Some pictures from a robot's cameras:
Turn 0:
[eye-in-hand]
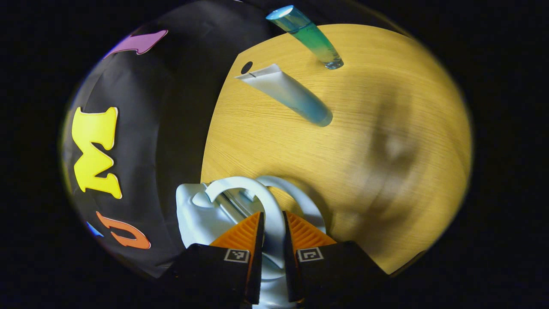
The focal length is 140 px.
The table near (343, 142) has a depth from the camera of 159 millimeters.
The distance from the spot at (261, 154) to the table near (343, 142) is 146 millimeters.
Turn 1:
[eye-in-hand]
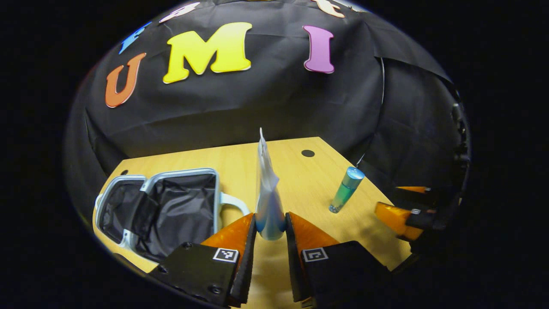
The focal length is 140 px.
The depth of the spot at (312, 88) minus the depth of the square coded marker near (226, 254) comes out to 438 millimeters.
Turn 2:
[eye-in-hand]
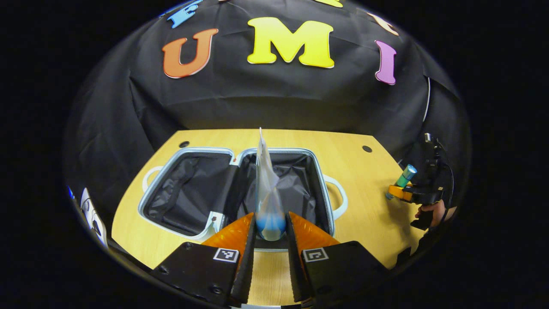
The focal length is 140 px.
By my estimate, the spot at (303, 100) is 512 millimeters from the camera.
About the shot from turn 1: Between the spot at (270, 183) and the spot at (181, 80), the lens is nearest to the spot at (270, 183).
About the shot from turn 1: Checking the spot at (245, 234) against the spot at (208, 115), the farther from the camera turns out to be the spot at (208, 115).
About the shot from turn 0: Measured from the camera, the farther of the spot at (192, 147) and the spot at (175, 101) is the spot at (192, 147).
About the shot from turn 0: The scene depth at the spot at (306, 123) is 195 millimeters.
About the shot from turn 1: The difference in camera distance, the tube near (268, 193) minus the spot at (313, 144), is -498 millimeters.
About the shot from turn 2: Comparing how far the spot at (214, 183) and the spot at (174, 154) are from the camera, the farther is the spot at (174, 154).
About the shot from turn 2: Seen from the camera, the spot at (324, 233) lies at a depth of 88 millimeters.
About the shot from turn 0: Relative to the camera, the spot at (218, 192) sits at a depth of 145 millimeters.
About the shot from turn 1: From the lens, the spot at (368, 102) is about 570 millimeters away.
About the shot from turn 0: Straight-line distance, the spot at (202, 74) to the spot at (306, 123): 422 millimeters.
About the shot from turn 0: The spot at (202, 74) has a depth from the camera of 339 millimeters.
